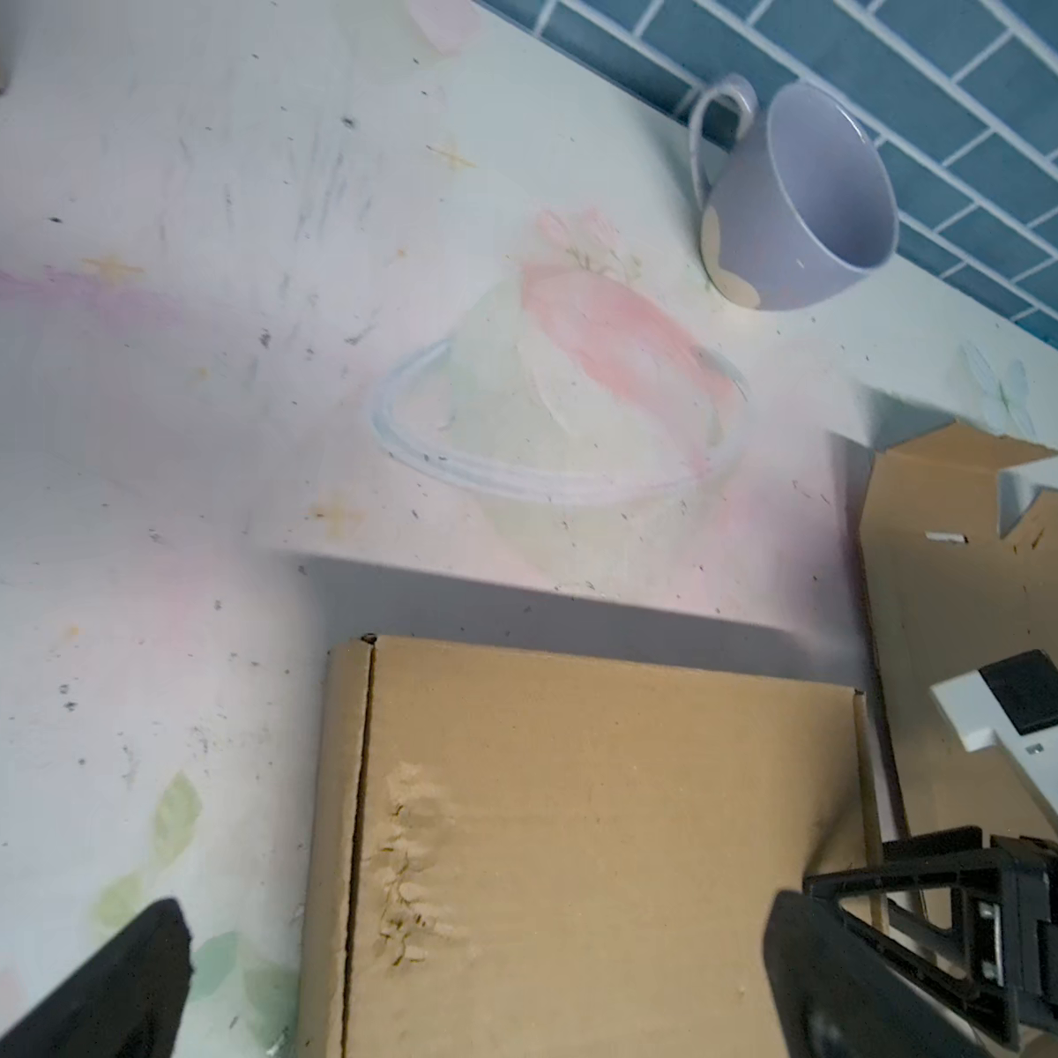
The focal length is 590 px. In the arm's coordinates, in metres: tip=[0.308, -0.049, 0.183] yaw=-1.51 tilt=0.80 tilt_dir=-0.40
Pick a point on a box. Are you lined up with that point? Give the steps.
Box: pixel (568, 824)
Going straight down, the gripper lands at: (289, 805)
Gap right in the picture ≈ 0.105 m
Gap up in the picture ≈ -0.008 m
Picture right, in the arm's axes = (cos(yaw), sin(yaw)) = (cos(-1.51), sin(-1.51)) = (0.061, -0.998)
Picture up, in the arm's axes = (-sin(yaw), cos(yaw)) = (0.998, 0.061)
Move = gap right × picture right + gap up × picture up = 0.105 × (0.061, -0.998) + (-0.008) × (0.998, 0.061) = (-0.002, -0.105) m
Goal = tip + move = (0.308, -0.049) + (-0.002, -0.105) = (0.306, -0.154) m
Length of the move = √((-0.002)² + (-0.105)²) = 0.105 m
Lined up (within 0.02 m)? 0.105 ≥ 0.02, so no
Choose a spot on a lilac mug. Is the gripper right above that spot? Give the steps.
Lilac mug: pixel (791, 211)
Going straight down, the gripper lands at: (289, 805)
Gap right in the picture ≈ 0.247 m
Gap up in the picture ≈ 0.299 m
Picture right, in the arm's axes = (cos(yaw), sin(yaw)) = (cos(-1.51), sin(-1.51)) = (0.061, -0.998)
Picture up, in the arm's axes = (-sin(yaw), cos(yaw)) = (0.998, 0.061)
Move = gap right × picture right + gap up × picture up = 0.247 × (0.061, -0.998) + 0.299 × (0.998, 0.061) = (0.313, -0.228) m
Goal = tip + move = (0.308, -0.049) + (0.313, -0.228) = (0.621, -0.277) m
Length of the move = √(0.313² + (-0.228)²) = 0.387 m
Lined up (within 0.02 m)? 0.387 ≥ 0.02, so no
